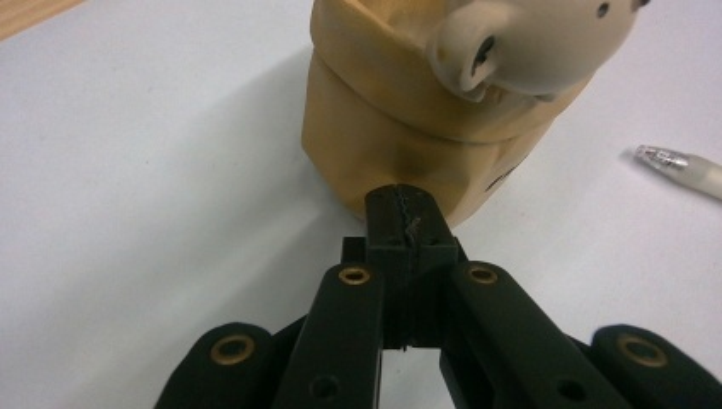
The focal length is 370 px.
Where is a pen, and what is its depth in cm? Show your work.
Pixel: (695, 172)
Edges: (676, 181), (686, 153)
Apparent size = √((686 - 676)² + (181 - 153)²) = 30 px
Actual size ≈ 1.1 cm
Depth = focal length × actual size / apparent size = 370 × 1.1 / 30 = 13.6 cm
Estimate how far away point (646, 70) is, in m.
0.168
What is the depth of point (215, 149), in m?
0.144
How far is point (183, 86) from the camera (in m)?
0.155
